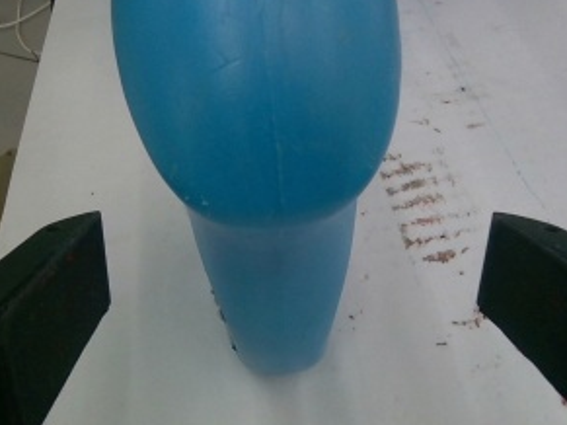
Q: Along the viewing direction, how far away is point (x=550, y=57)?
1. 0.20m
2. 0.30m
3. 0.13m
A: 2
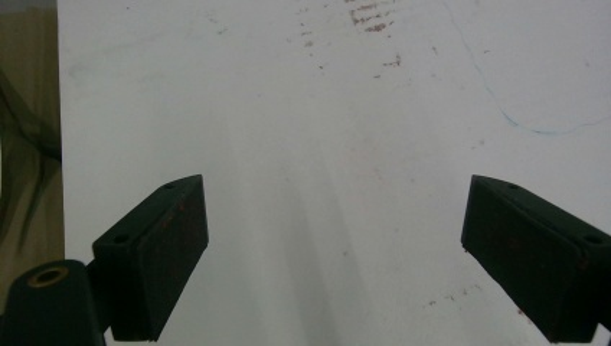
Q: Along the viewing direction, how far away is point (x=146, y=19)?
1. 0.24m
2. 0.41m
A: 1
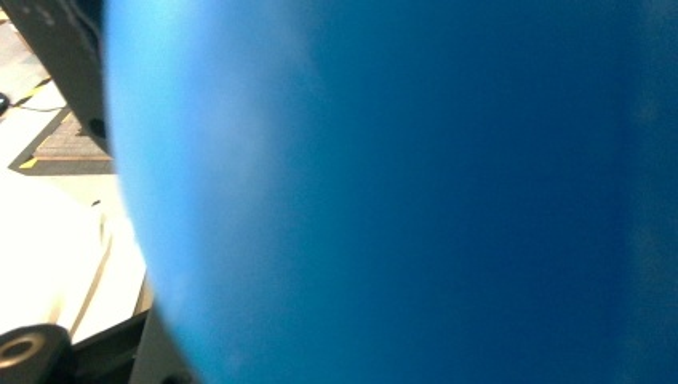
Q: Along the viewing direction, how far away is point (x=64, y=298)?
1. 0.44m
2. 0.27m
3. 0.17m
4. 0.11m
A: 2
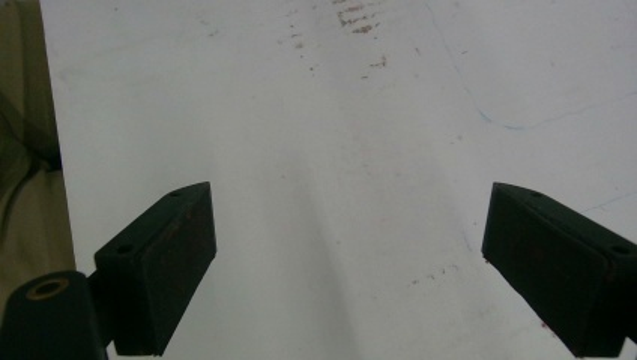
Q: Along the viewing direction, how far away is point (x=326, y=185)?
1. 0.23m
2. 0.35m
A: 1
